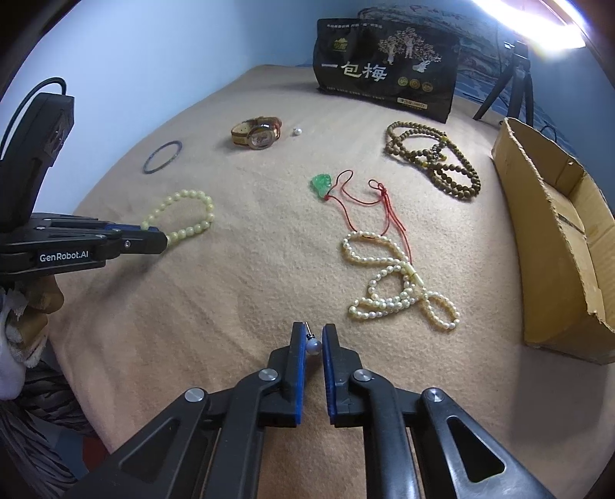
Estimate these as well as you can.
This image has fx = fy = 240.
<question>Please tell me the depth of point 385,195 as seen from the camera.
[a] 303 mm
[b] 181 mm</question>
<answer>b</answer>
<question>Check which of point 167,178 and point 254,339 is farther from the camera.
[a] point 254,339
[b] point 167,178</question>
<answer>b</answer>
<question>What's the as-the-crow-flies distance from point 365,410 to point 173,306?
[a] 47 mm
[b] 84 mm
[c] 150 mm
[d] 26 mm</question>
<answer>c</answer>
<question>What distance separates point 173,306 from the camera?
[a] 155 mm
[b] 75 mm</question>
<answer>a</answer>
